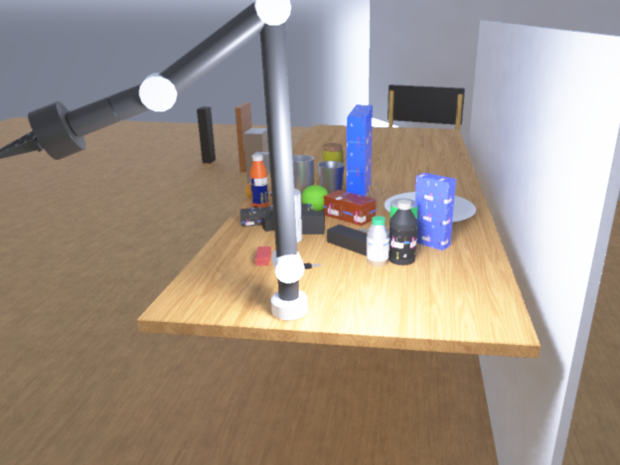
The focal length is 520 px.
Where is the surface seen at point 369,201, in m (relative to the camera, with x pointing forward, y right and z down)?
(1.441, 0.164, -0.087)

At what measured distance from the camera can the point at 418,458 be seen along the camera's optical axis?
5.032 ft

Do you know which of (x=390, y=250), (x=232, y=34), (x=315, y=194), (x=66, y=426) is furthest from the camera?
(x=66, y=426)

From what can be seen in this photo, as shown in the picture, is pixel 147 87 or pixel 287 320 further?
pixel 287 320

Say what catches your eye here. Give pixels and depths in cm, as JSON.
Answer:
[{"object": "box", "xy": [434, 210], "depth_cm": 125.3}, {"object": "cup", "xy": [331, 175], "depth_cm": 159.5}]

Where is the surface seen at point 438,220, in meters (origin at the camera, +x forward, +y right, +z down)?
(1.254, 0.314, -0.030)

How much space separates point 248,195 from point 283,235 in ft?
2.29

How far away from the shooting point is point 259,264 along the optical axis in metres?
1.23

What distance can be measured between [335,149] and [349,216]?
1.072ft

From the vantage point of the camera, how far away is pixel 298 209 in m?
1.30

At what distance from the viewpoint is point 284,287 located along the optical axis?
99.3cm

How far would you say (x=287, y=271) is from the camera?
96.9cm

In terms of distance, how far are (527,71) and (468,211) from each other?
413 millimetres

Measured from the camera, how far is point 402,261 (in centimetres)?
120.2

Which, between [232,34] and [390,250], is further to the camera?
[390,250]

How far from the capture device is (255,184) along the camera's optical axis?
1549 millimetres

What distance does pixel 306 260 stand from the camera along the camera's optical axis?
1245 mm

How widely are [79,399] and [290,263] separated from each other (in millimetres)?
1263
